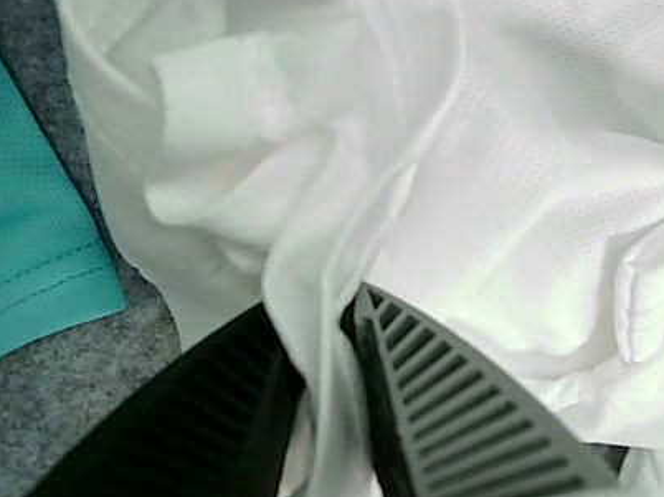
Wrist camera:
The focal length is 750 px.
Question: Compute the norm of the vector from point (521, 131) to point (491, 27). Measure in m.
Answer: 0.023m

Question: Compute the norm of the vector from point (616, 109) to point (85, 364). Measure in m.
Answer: 0.141m

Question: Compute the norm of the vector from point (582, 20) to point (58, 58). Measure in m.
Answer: 0.111m

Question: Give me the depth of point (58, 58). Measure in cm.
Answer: 15.5cm

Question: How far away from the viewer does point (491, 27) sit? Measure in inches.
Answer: 6.2in

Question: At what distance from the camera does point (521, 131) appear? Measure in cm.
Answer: 16.1cm

